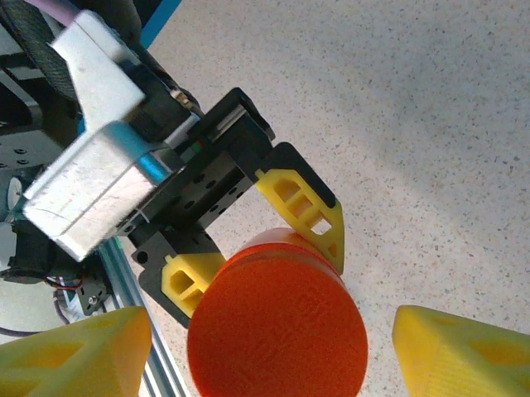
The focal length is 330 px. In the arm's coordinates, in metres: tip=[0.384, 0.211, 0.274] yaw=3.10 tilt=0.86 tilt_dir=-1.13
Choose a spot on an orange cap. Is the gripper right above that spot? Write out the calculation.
Orange cap: pixel (277, 331)
Where the gripper would land: (271, 322)
Gap right in the image ~ 0.005 m
Gap up in the image ~ -0.002 m
Image right, in the arm's axes = (cos(yaw), sin(yaw)) = (cos(3.10), sin(3.10)) = (-0.999, 0.042)
Image up, in the arm's axes = (-sin(yaw), cos(yaw)) = (-0.042, -0.999)
Move = gap right * image right + gap up * image up = 0.005 * (-0.999, 0.042) + (-0.002) * (-0.042, -0.999) = (-0.005, 0.002) m
Goal = tip + move = (0.384, 0.211) + (-0.005, 0.002) = (0.379, 0.213) m
Length of the move = sqrt((-0.005)**2 + 0.002**2) = 0.005 m
Lined up (within 0.02 m)? 0.005 < 0.02, so yes
